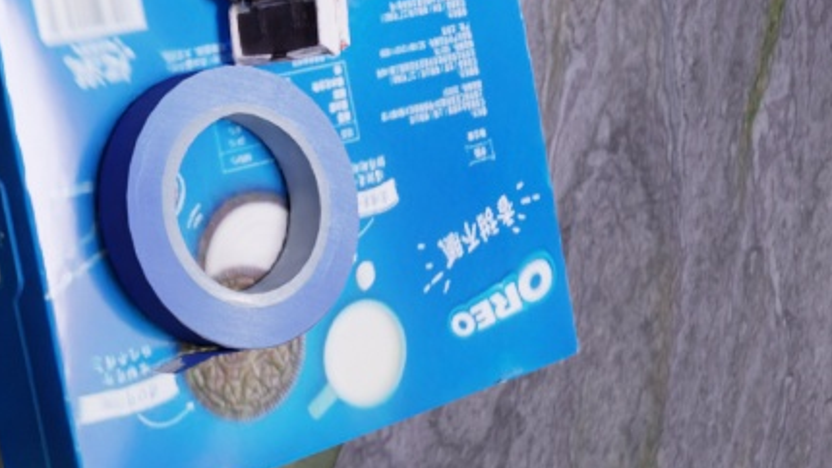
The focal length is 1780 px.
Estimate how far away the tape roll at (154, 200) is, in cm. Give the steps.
Edges: (226, 65), (226, 351)
Actual size ~ 9.3 cm
Apparent size = 351 - 65 = 286 px
Depth = focal length * actual size / apparent size = 1780 * 9.3 / 286 = 57.9 cm
